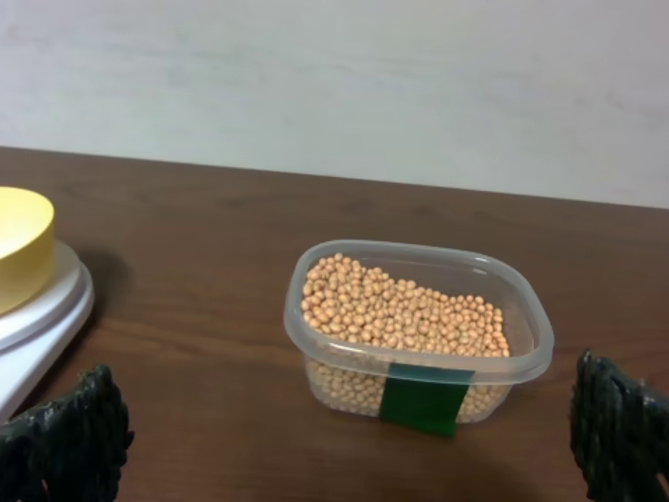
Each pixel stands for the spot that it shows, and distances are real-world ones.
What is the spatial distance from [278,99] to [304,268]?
0.344 m

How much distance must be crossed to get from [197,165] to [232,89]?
0.115 m

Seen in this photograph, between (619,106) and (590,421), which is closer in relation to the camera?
(590,421)

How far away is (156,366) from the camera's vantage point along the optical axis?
0.314 metres

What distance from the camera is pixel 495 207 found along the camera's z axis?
58.4 centimetres

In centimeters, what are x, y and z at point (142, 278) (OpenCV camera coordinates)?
(-16.7, 2.4, 39.5)

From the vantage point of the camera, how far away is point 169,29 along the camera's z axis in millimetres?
530

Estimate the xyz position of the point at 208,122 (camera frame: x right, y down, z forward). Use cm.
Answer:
(-16.3, -16.7, 58.6)

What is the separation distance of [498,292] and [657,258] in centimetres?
31.4

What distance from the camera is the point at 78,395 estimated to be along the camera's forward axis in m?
0.087

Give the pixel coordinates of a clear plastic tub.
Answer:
(524, 366)

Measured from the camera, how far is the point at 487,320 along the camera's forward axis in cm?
31.0

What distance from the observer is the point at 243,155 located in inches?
23.95

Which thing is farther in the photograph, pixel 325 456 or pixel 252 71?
pixel 252 71

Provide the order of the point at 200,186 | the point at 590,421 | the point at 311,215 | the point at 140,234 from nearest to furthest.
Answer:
the point at 590,421 < the point at 140,234 < the point at 311,215 < the point at 200,186

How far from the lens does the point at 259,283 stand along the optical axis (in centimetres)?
40.2

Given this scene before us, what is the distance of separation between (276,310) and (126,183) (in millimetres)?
302

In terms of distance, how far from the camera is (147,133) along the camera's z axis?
59.5 centimetres
